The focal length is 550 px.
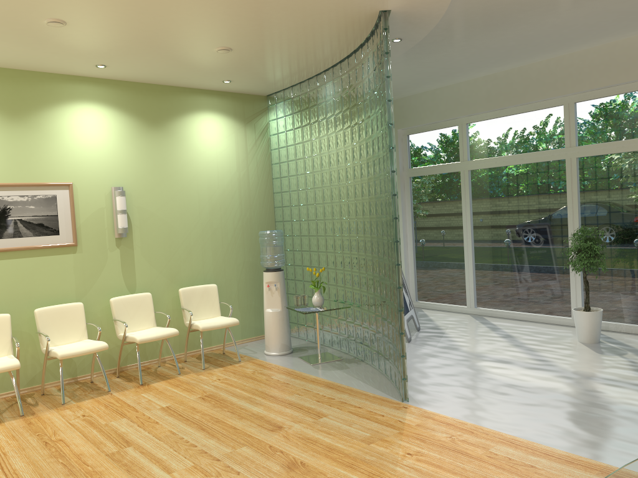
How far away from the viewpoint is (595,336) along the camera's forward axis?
6.35 meters

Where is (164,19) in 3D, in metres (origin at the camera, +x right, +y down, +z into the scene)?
(-1.27, -1.81, 4.55)

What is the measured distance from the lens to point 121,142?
6.38 metres

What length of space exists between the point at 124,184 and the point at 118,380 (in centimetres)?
221

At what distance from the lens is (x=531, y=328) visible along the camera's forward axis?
7.27m

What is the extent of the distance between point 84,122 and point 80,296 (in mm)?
1930

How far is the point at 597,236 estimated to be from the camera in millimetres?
6500

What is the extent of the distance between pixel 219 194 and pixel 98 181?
154 cm

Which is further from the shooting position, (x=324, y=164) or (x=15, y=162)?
(x=324, y=164)

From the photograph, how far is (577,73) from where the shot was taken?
6873mm

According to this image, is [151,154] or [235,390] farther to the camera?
[151,154]

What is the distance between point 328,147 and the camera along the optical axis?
6550mm

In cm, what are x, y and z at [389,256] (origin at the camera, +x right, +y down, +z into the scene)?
(65, 16, 507)

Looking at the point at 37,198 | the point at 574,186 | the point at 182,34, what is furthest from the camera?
the point at 574,186

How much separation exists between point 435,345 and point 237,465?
355 centimetres

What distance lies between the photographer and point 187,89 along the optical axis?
691 centimetres

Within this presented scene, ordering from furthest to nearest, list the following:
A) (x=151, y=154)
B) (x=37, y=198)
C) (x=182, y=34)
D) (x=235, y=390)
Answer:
(x=151, y=154)
(x=37, y=198)
(x=235, y=390)
(x=182, y=34)

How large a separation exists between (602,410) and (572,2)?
3645mm

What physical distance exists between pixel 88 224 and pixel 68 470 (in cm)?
302

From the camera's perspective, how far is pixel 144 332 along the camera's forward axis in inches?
238

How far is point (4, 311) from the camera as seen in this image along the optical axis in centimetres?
562

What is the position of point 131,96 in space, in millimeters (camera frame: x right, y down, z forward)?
(-2189, -1664, 6459)

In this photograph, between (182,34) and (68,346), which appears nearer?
(182,34)
